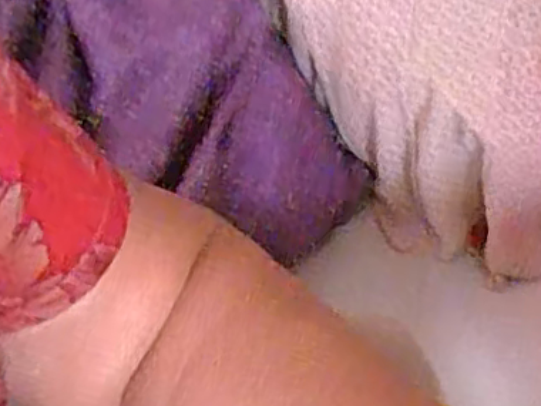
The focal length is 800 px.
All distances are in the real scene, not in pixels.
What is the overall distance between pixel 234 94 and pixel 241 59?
1.75 inches

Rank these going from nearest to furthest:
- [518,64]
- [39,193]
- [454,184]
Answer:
[39,193] < [518,64] < [454,184]

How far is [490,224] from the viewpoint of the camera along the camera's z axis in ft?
2.902

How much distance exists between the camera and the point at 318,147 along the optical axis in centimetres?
99.3

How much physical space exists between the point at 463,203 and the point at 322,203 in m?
0.198

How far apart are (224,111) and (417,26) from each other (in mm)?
259

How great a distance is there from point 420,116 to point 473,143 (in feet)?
0.217

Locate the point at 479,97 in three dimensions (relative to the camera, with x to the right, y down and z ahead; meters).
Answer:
(0.219, -0.111, 0.820)

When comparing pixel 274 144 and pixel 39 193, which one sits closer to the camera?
pixel 39 193

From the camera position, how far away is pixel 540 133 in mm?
831

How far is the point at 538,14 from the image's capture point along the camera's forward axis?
0.820 metres

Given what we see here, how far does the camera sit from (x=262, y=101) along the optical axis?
95.7 cm

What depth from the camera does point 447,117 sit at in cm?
84.4

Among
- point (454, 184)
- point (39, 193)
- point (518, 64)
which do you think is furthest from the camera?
point (454, 184)

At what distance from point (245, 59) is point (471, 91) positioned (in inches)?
10.45

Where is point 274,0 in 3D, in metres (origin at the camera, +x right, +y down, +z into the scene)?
(0.008, -0.231, 0.941)

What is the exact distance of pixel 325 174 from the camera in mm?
1007

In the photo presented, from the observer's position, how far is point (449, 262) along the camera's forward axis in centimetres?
93.8

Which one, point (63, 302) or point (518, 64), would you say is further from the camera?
point (518, 64)

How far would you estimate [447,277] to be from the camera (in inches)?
36.89

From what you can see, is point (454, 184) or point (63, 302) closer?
point (63, 302)

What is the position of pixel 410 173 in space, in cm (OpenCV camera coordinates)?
(16.7, -3.6, 93.7)

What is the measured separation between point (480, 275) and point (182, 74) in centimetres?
41.7
